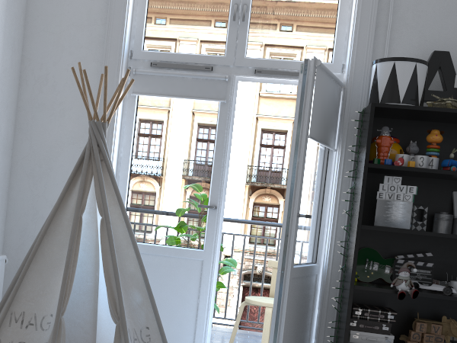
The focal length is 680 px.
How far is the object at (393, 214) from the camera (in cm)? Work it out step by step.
Edge pixels: (375, 212), (412, 216)
Actual size: about 18.6 cm
Size in the image = sqrt((412 - 375)^2 + (216 - 212)^2) = 37 px
Distance from the camera = focal length * actual size / size in the image = 680 * 18.6 / 37 = 341.8 cm
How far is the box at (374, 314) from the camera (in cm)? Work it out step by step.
Edge pixels: (351, 311), (396, 315)
Actual size: about 23.5 cm
Size in the image = sqrt((396 - 351)^2 + (315 - 311)^2) = 45 px
Distance from the camera = focal length * actual size / size in the image = 680 * 23.5 / 45 = 355.1 cm
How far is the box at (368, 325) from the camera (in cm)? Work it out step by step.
Edge pixels: (349, 323), (391, 328)
Actual size: about 22.3 cm
Size in the image = sqrt((391 - 349)^2 + (328 - 323)^2) = 42 px
Distance from the camera = focal length * actual size / size in the image = 680 * 22.3 / 42 = 361.0 cm
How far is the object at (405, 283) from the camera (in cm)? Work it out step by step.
Edge pixels: (403, 263), (403, 299)
Actual size: about 17.4 cm
Size in the image = 299 - 263 = 36 px
Distance from the camera = focal length * actual size / size in the image = 680 * 17.4 / 36 = 328.7 cm
